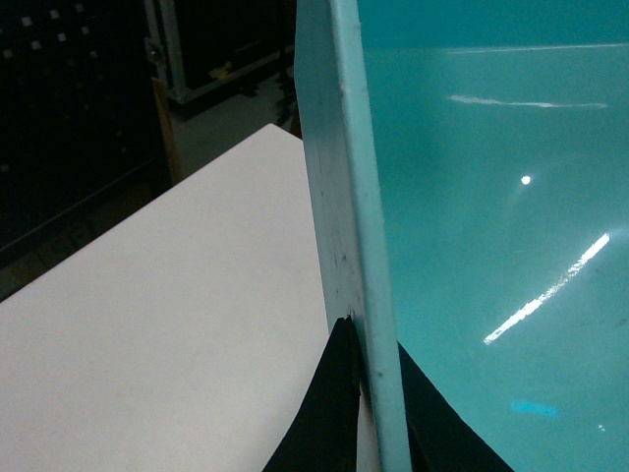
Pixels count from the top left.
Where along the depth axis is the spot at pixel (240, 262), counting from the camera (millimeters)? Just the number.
447
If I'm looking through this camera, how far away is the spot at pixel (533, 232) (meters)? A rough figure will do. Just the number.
0.17
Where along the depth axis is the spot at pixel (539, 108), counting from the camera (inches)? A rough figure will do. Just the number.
7
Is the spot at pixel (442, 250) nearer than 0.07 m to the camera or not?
nope
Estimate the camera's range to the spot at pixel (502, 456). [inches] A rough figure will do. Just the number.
6
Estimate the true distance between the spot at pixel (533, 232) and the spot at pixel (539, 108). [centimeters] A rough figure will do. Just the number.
6
